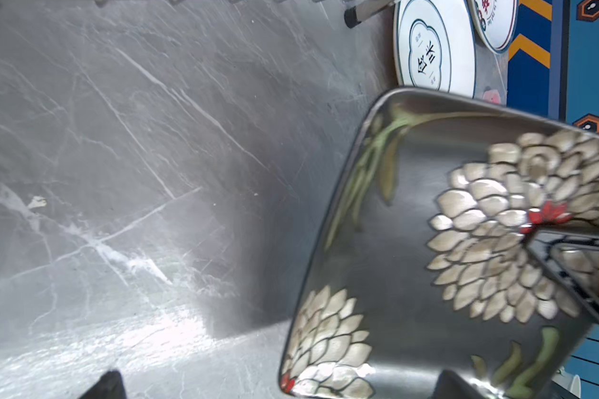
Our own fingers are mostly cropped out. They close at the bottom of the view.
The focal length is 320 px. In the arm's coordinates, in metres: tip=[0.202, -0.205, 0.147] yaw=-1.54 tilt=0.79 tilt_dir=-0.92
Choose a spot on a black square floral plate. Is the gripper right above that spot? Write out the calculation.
Black square floral plate: pixel (453, 249)
Going straight down, the gripper lands at: (138, 289)
Error right in the picture ≈ 0.142 m
Error up in the picture ≈ 0.024 m
Picture right, in the arm's axes = (cos(yaw), sin(yaw)) = (cos(-1.54), sin(-1.54)) = (0.031, -1.000)
Picture up, in the arm's axes = (-sin(yaw), cos(yaw)) = (1.000, 0.031)
Move = error right × picture right + error up × picture up = 0.142 × (0.031, -1.000) + 0.024 × (1.000, 0.031) = (0.028, -0.141) m
Target = tip + move = (0.202, -0.205) + (0.028, -0.141) = (0.230, -0.346) m
Length of the move = √(0.028² + (-0.141)²) = 0.144 m
Lined up (within 0.02 m)? 0.144 ≥ 0.02, so no
